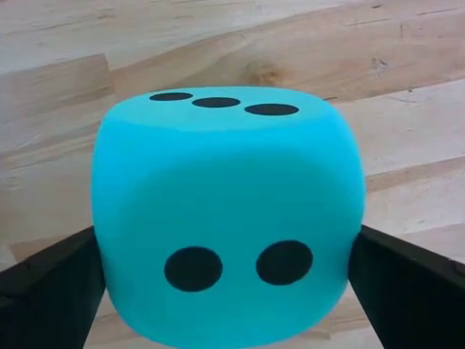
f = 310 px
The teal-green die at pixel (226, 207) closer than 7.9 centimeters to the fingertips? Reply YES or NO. YES.
